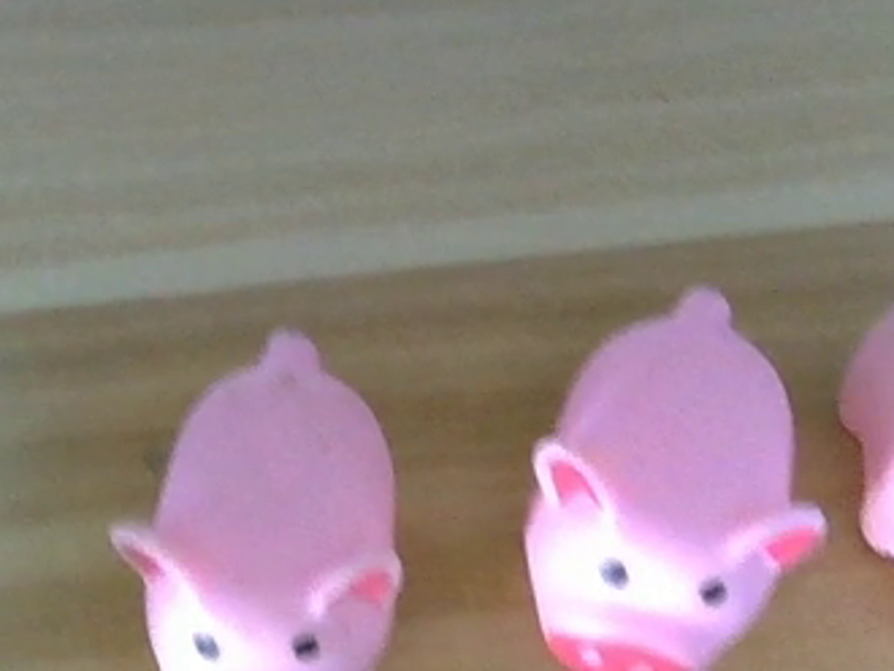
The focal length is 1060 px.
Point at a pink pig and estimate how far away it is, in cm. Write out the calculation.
Pixel: (269, 564)
Edges: (165, 477), (391, 626)
Size in the image = sqrt((391 - 165)^2 + (626 - 477)^2) = 271 px
Real size: about 3.3 cm
Distance from the camera = focal length * real size / size in the image = 1060 * 3.3 / 271 = 12.9 cm
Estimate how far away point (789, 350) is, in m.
0.16
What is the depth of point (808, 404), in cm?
15.7
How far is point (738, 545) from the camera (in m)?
0.12
